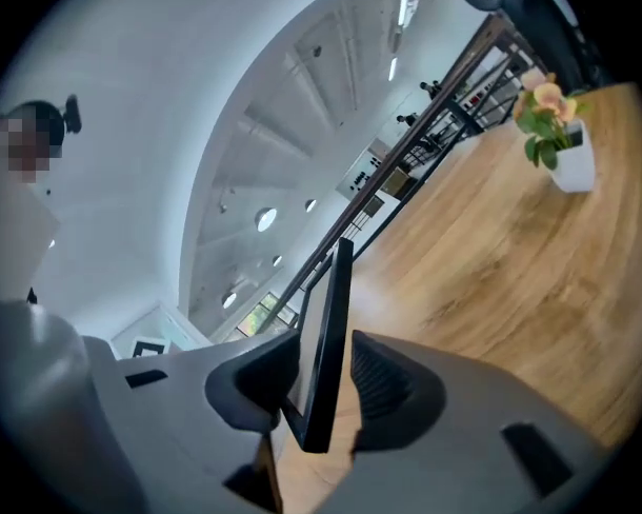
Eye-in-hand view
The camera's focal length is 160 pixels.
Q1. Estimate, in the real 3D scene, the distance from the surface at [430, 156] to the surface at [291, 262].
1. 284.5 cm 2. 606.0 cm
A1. 2

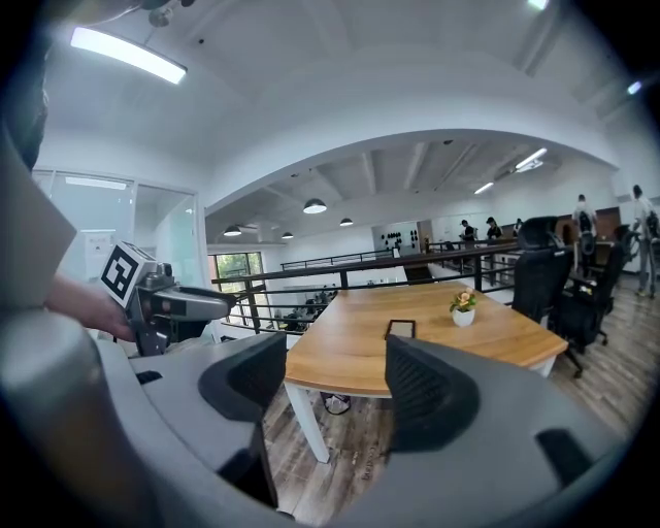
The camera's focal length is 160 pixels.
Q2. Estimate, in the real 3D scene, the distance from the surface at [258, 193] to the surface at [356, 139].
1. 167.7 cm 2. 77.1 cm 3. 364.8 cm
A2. 3

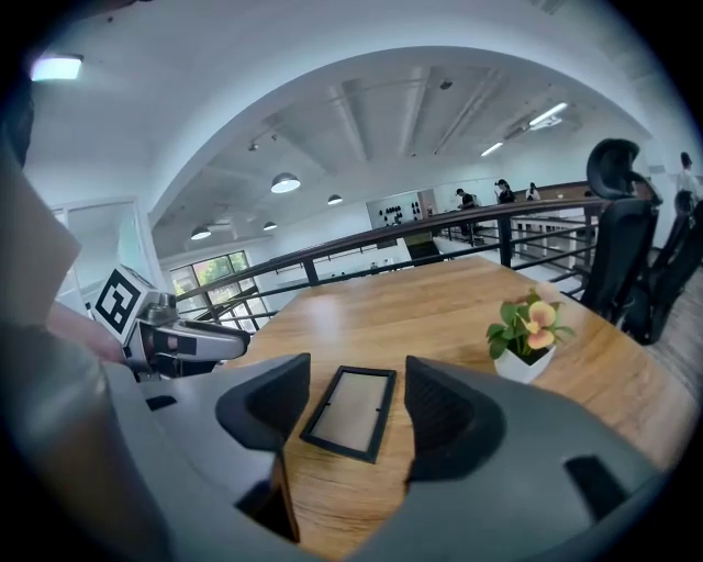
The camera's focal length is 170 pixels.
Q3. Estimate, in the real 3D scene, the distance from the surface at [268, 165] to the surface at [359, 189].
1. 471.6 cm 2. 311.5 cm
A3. 2

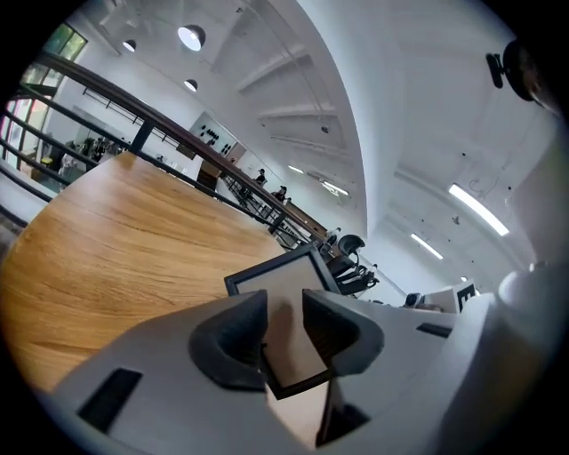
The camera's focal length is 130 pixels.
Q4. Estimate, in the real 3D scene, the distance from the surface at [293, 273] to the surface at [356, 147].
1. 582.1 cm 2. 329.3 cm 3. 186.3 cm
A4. 3

